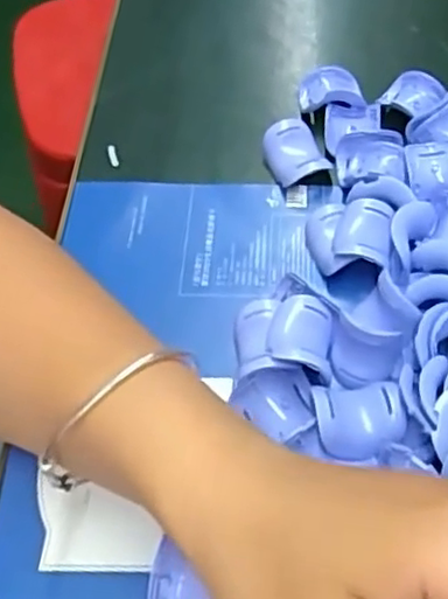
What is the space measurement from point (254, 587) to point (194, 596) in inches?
3.80

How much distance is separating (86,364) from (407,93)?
237mm

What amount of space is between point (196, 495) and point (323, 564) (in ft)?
0.153

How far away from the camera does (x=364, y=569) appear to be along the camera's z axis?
20.0 cm

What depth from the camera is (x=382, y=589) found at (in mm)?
200

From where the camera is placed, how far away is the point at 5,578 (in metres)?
0.319

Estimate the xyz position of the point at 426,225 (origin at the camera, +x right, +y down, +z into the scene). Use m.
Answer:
(0.101, -0.037, 0.355)

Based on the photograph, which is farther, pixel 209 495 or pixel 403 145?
pixel 403 145

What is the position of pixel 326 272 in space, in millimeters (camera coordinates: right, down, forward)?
(51, -14, 358)

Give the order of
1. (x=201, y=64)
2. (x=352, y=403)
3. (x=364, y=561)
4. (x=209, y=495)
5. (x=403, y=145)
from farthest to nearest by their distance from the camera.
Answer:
1. (x=201, y=64)
2. (x=403, y=145)
3. (x=352, y=403)
4. (x=209, y=495)
5. (x=364, y=561)

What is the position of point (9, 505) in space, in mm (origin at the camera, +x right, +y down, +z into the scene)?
(-85, 80, 328)

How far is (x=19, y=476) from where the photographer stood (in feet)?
1.086

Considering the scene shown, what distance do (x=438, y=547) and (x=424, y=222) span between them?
0.193m

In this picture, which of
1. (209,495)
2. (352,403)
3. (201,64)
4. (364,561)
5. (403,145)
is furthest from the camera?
(201,64)

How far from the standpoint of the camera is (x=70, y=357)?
0.997 feet

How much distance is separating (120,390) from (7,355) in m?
0.063

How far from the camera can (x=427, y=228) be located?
35.7 centimetres

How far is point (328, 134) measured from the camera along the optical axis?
1.302ft

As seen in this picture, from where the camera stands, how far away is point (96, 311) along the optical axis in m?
0.308

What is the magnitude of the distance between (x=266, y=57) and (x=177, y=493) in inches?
11.41

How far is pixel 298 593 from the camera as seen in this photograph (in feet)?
0.679
